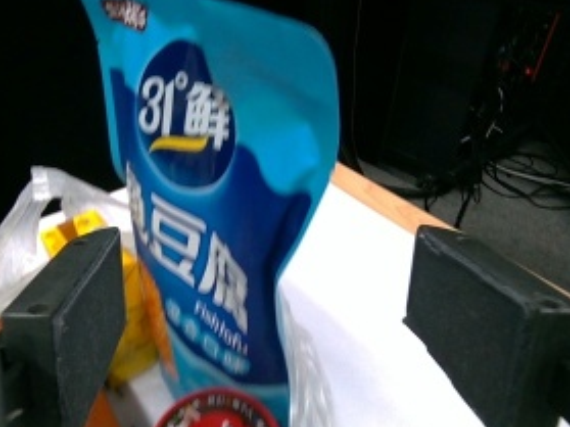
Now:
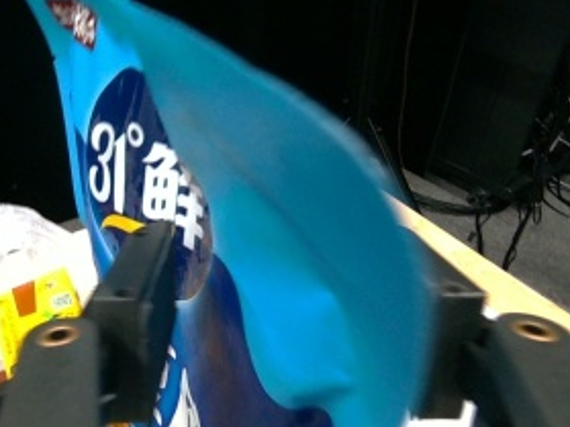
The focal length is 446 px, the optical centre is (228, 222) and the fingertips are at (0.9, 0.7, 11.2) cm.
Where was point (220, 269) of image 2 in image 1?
[241, 151]
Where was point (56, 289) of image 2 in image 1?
[91, 224]
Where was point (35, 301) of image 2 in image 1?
[77, 232]
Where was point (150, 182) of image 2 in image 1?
[190, 110]
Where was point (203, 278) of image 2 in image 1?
[228, 164]
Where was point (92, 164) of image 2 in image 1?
[143, 107]
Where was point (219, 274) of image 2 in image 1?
[240, 154]
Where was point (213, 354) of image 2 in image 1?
[238, 204]
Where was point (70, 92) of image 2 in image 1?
[112, 66]
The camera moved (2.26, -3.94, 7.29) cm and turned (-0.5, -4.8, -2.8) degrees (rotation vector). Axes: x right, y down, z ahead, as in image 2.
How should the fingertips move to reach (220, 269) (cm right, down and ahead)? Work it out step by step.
Same point in image 1: (241, 151)
Lens distortion: small
Corrected for the turn = (241, 151) rotated by (0.5, 4.8, 2.8) degrees = (282, 148)
Shift in y = 148 - 269 = -121 px
Pixels from centre = 148 - 222 = -74 px
Depth = (focal length * move down - pixels from centre * move ahead) / shift = (446 * (-3.94) - (-74) * 7.29) / (-121) = (-1757.24 - (-539.46)) / (-121) = -1217.78 / (-121) = 10.1 cm
Right of the camera = (x - centre x) * depth / focal length = (220 - 228) * 10.1 / 446 = -0.2 cm
Down from the camera = (y - centre y) * depth / focal length = (269 - 222) * 10.1 / 446 = 1.1 cm
Offset = (right, down, depth) - fingertips = (-0.2, 1.1, 10.1) - (0.9, 0.7, 11.2) = (-1.1, 0.4, -1.1) cm
Would the fingertips close on that exact spot? yes
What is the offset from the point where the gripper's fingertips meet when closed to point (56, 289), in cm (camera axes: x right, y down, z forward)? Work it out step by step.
Same point in image 1: (91, 224)
Lens distortion: small
Corrected for the turn = (91, 224) rotated by (0.5, 4.8, 2.8) degrees = (131, 214)
Shift in x = 131 - 56 = 75 px
Pixels from centre = 131 - 228 = -97 px
Depth = (focal length * move right - pixels from centre * move ahead) / shift = (446 * 2.26 - (-97) * 7.29) / 75 = (1007.96 - (-707.13)) / 75 = 1715.09 / 75 = 22.9 cm
Right of the camera = (x - centre x) * depth / focal length = (56 - 228) * 22.9 / 446 = -8.8 cm
Down from the camera = (y - centre y) * depth / focal length = (289 - 222) * 22.9 / 446 = 3.4 cm
Offset = (right, down, depth) - fingertips = (-8.8, 3.4, 22.9) - (0.9, 0.7, 11.2) = (-9.7, 2.7, 11.7) cm
Would the fingertips close on that exact spot? no
